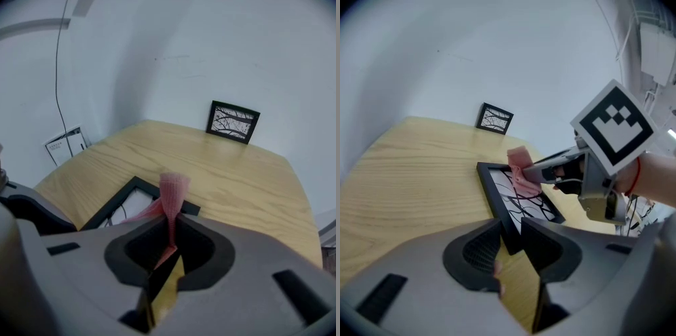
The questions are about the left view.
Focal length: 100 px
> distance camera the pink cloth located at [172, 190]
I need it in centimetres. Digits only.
10.4
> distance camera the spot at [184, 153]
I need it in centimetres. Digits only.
23.2
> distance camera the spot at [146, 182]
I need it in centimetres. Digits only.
15.5
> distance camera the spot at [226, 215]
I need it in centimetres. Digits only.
12.5
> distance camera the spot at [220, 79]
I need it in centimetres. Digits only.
21.6
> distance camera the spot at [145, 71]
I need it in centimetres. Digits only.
29.5
